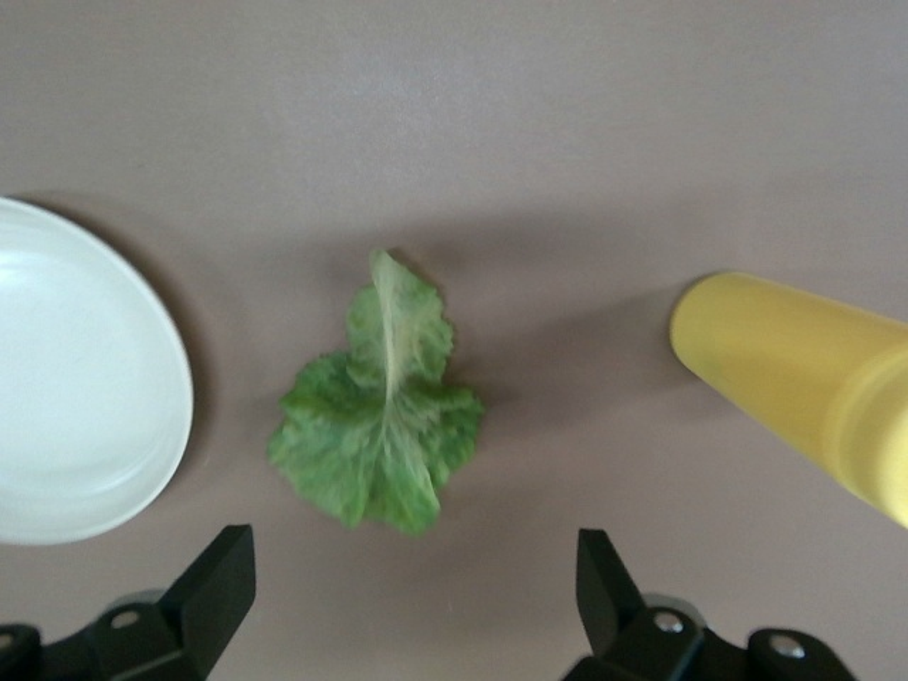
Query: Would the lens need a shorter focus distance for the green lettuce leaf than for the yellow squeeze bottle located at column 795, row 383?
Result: no
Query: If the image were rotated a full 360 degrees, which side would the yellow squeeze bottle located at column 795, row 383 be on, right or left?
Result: right
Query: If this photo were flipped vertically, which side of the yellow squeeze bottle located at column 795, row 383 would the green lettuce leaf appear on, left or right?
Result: left
